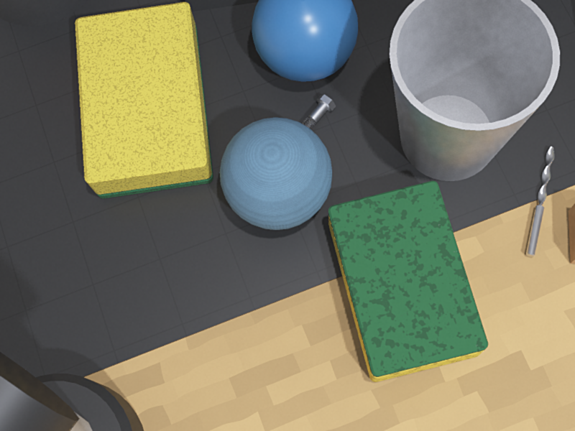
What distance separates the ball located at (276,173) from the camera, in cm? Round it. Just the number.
40
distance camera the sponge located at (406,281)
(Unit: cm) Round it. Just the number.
41
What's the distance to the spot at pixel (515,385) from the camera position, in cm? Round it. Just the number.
42
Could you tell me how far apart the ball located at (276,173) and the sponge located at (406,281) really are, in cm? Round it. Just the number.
8
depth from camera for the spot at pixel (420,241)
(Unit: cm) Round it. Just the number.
41
